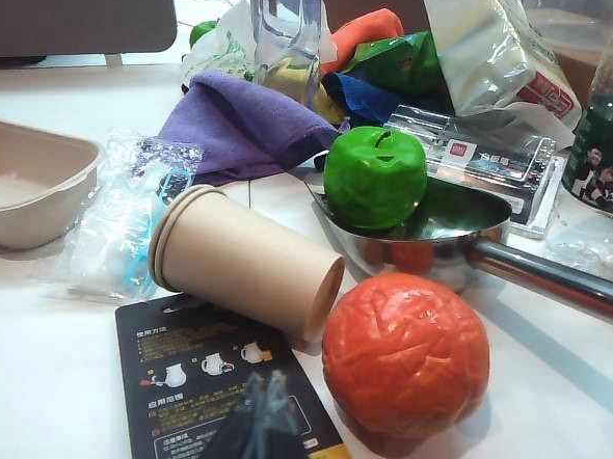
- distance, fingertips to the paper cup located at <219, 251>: 6.9 in
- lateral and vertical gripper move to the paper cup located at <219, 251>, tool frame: 1.8 in left, then 2.7 in down
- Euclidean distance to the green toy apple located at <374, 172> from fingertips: 9.9 in
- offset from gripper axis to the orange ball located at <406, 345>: 1.9 in right, then 2.6 in down
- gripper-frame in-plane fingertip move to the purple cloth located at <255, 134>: 2.0 in left, then 2.9 in down
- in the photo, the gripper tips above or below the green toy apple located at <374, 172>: below
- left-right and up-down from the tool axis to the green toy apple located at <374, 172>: 2.0 in right, then 2.3 in down
